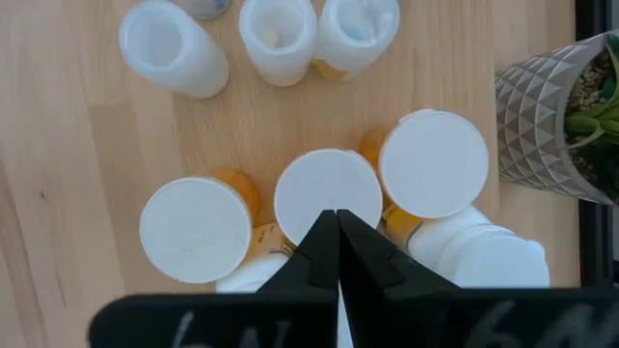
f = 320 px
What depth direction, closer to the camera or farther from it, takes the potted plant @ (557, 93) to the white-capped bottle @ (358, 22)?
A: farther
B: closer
B
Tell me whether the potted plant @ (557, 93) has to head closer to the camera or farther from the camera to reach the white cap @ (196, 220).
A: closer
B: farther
A
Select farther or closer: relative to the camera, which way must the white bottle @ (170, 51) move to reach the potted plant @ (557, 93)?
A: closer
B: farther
B
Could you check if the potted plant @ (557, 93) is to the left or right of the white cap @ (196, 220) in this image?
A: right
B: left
A
